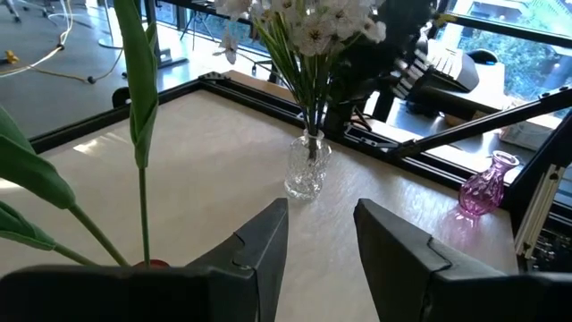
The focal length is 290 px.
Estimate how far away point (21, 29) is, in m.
3.65
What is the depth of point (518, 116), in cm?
45.4
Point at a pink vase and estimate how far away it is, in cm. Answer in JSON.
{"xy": [481, 192], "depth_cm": 47.8}
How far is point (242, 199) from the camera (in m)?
0.45
